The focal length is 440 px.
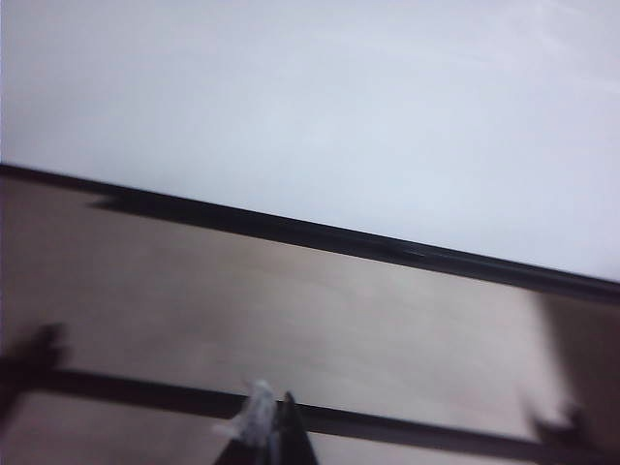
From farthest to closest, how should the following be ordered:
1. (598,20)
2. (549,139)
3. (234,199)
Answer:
1. (234,199)
2. (549,139)
3. (598,20)

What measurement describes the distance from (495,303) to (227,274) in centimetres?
29.7

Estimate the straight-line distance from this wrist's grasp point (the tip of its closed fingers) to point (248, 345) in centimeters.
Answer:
31.2

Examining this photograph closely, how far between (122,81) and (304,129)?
0.551ft

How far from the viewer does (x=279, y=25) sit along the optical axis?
35.6 centimetres

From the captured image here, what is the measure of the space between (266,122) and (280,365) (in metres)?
0.220

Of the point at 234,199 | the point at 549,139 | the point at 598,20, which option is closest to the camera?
the point at 598,20

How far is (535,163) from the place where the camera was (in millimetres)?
415

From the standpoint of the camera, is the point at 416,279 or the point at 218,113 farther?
the point at 416,279

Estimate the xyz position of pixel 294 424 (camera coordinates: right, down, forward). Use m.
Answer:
(-0.005, 0.037, 0.086)

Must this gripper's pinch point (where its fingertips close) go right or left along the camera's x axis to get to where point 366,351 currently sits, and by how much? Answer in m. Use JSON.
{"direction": "right", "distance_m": 0.055}

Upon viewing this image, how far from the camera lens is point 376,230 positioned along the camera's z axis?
0.471 metres

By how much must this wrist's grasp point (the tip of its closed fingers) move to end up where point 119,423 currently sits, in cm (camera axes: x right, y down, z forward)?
(-13.7, 10.2, 23.1)

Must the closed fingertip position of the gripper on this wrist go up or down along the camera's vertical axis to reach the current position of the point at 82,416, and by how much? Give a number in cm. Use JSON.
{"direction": "down", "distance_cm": 9.7}

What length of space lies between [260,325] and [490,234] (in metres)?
0.257

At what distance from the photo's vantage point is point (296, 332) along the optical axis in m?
0.415

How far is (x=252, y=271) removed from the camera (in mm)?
459

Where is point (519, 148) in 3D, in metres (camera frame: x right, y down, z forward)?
(0.186, -0.078, 0.407)

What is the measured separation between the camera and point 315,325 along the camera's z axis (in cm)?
42.5

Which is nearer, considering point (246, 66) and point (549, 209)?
point (246, 66)

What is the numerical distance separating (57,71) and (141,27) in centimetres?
9.4

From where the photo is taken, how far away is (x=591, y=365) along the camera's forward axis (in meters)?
0.457

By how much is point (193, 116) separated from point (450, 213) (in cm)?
27.1

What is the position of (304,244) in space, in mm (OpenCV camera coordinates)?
(-14, 12, 463)

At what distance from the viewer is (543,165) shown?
1.362ft

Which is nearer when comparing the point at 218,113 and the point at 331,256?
the point at 218,113

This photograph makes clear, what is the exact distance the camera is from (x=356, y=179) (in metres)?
0.436
